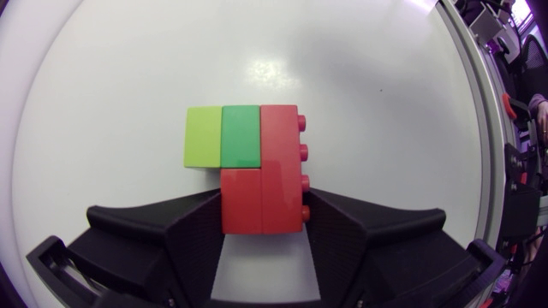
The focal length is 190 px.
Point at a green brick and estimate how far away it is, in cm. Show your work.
Location: (241, 136)
Endpoints: (240, 106), (240, 167)
Size in the image = 167 - 106 = 61 px
True size ≈ 2.7 cm
Depth = focal length × true size / size in the image = 190 × 2.7 / 61 = 8.4 cm
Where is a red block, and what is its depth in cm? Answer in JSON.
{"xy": [241, 180], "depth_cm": 8.1}
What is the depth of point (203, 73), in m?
0.145
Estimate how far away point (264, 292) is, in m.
0.103
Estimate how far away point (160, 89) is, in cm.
14.3
